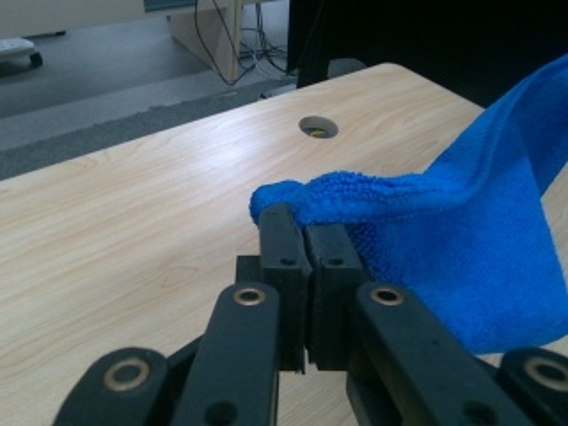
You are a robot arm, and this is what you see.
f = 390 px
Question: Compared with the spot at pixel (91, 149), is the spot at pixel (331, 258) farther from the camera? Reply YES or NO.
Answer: NO

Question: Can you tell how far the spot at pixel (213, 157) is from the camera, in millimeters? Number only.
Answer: 411

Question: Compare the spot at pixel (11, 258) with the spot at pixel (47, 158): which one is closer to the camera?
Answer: spot at pixel (11, 258)

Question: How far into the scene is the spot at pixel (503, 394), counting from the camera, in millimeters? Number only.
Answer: 50

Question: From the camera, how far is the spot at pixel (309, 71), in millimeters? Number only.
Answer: 1608

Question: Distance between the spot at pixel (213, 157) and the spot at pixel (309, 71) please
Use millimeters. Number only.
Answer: 1320

